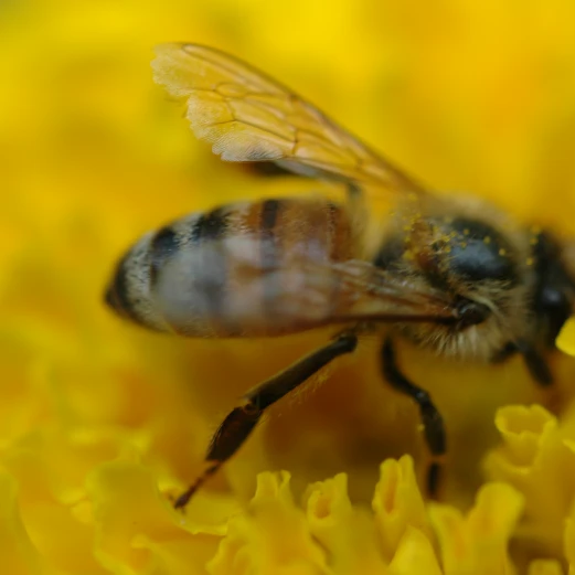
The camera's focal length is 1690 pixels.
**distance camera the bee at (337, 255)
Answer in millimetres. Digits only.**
42

